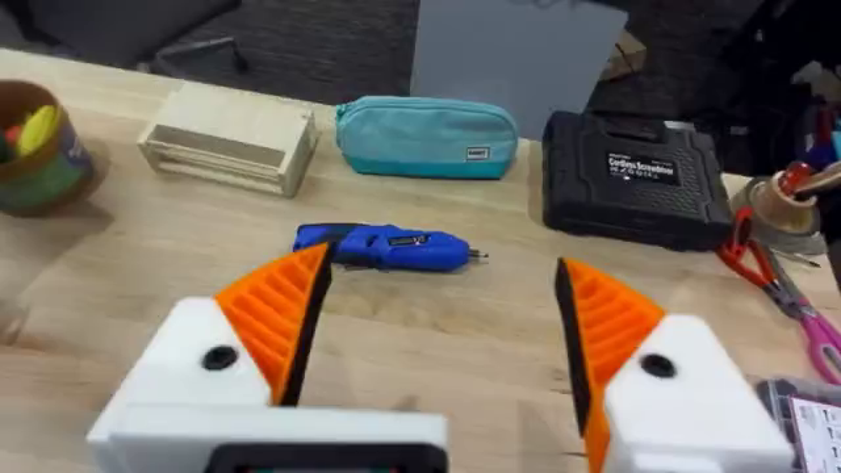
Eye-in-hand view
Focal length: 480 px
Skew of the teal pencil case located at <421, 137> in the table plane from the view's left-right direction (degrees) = 2
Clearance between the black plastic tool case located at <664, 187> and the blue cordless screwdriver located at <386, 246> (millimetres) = 103
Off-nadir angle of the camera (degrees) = 30
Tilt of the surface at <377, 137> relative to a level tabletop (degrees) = 65
